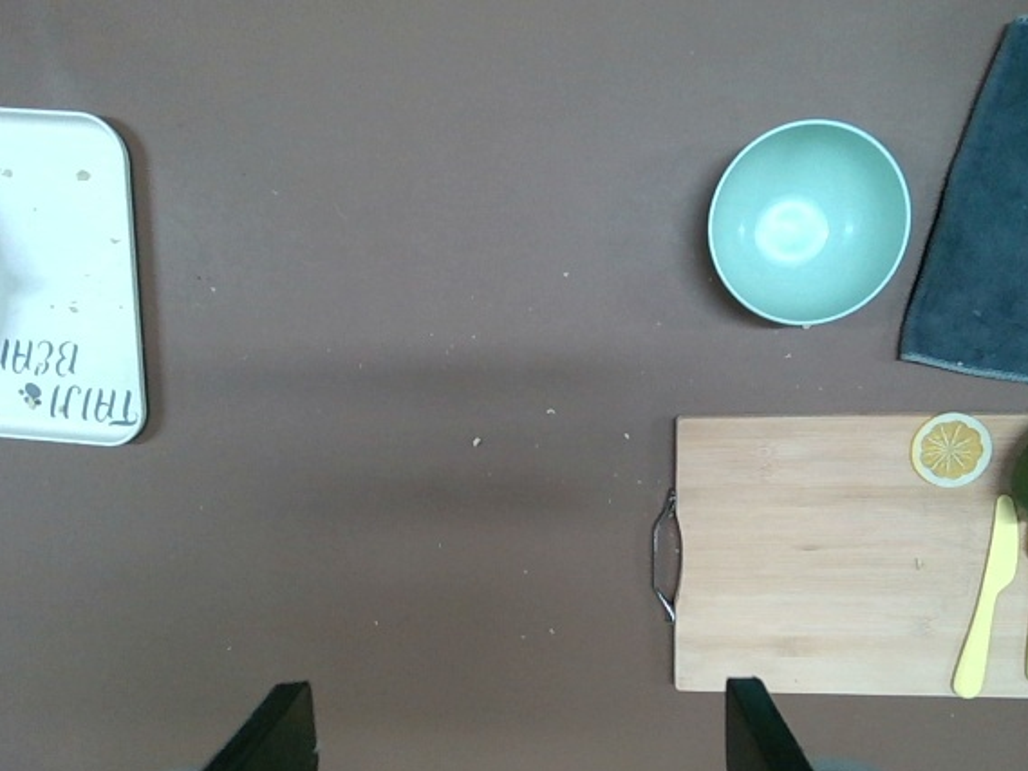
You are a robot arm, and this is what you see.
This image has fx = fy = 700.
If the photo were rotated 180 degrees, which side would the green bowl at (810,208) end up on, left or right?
Left
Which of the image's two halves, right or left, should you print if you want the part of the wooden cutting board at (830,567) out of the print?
Left
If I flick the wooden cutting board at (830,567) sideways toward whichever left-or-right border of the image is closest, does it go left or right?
Right
